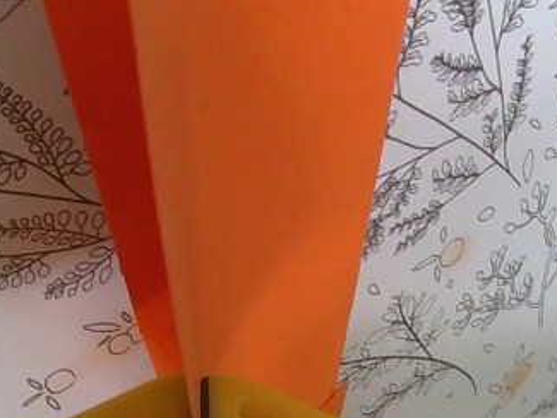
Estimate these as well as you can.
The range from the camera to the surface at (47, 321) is 11 centimetres.
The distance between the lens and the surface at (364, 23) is 11 centimetres.
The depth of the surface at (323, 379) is 16 centimetres.
